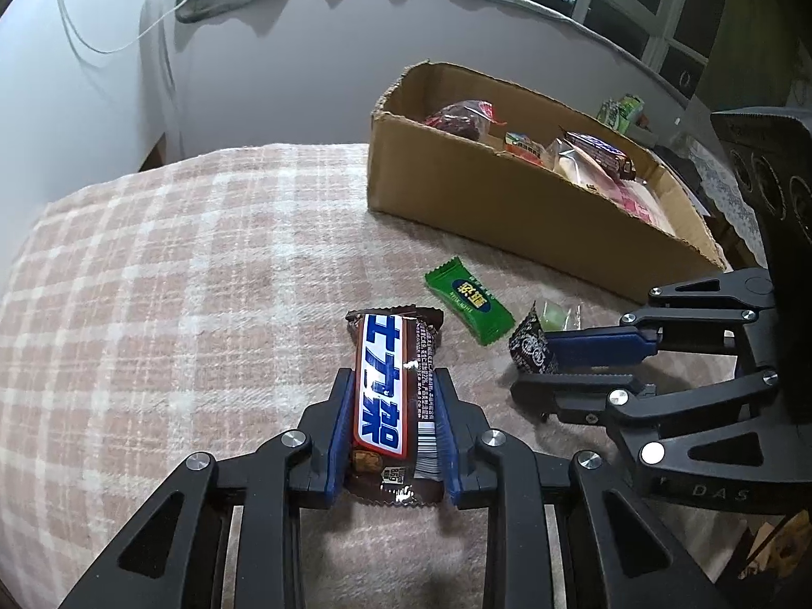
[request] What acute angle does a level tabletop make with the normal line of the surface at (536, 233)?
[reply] 7 degrees.
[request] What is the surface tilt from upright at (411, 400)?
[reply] 83 degrees.
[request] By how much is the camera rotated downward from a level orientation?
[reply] 54 degrees.
